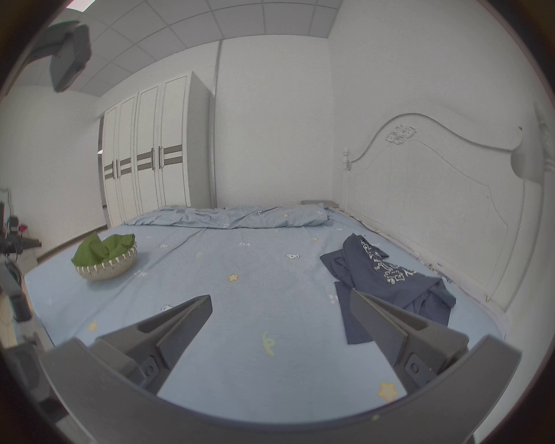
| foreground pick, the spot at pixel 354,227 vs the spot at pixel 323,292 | the spot at pixel 323,292 |
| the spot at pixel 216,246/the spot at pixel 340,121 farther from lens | the spot at pixel 340,121 |
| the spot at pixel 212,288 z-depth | 379 mm |
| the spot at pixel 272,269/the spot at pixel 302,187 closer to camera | the spot at pixel 272,269 |
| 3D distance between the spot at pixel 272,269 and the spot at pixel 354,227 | 634 mm |
